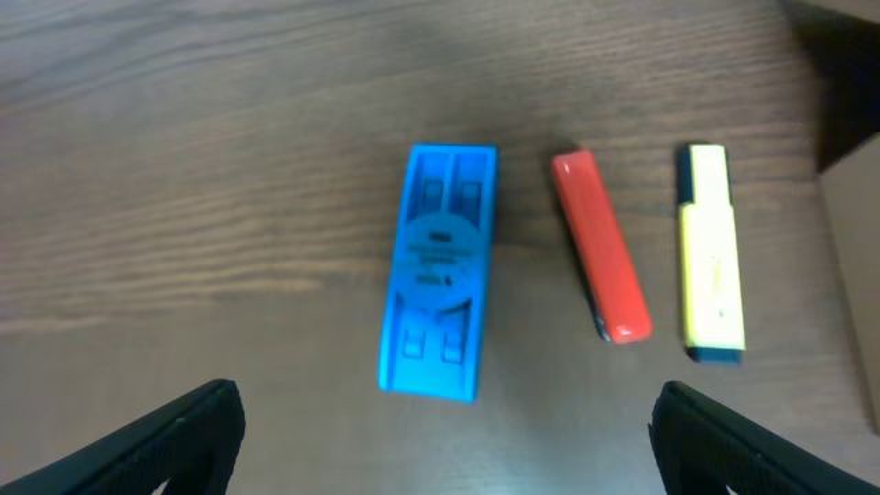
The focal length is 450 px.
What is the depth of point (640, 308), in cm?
20.5
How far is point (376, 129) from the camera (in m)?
0.302
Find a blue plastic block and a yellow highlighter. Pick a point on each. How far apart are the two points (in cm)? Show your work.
Blue plastic block: at (440, 268), depth ≈ 23.9 cm
Yellow highlighter: at (711, 255), depth ≈ 22.8 cm
Gap across the image ≈ 13.9 cm
Depth gap = 23.9 − 22.8 = 1.1 cm
Distance = √(gap across the image² + depth gap²) = √(13.9² + 1.1²) = 13.9 cm
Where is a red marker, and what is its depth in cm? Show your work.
Position in the image: (602, 246)
Opposite edges: (569, 153), (630, 341)
Apparent size = √((630 − 569)² + (341 − 153)²) = 198 px
Physical size ≈ 10.2 cm
Distance from the camera = focal length × physical size / apparent size = 450 × 10.2 / 198 = 23.2 cm
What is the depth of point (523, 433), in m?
0.237
